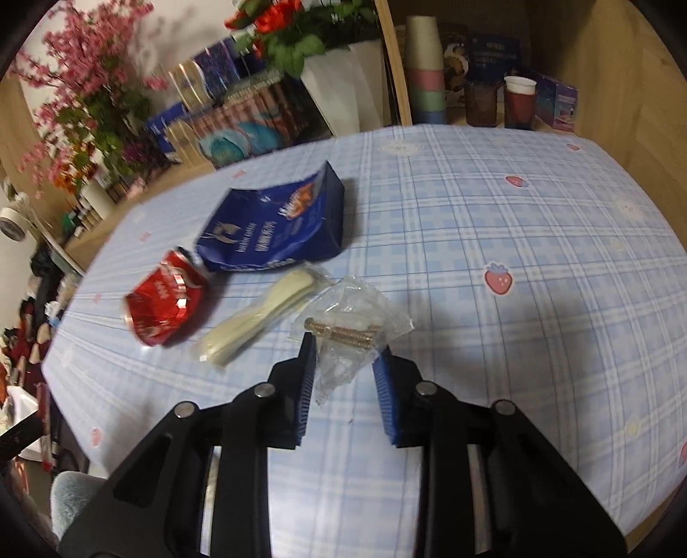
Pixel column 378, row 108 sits 0.425 m from the camera.
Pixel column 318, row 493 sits 0.123 m from the camera.
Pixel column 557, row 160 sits 0.270 m from the camera.
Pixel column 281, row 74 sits 0.472 m from the camera.
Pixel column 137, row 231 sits 0.453 m from the camera.
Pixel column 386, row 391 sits 0.086 m from the camera.
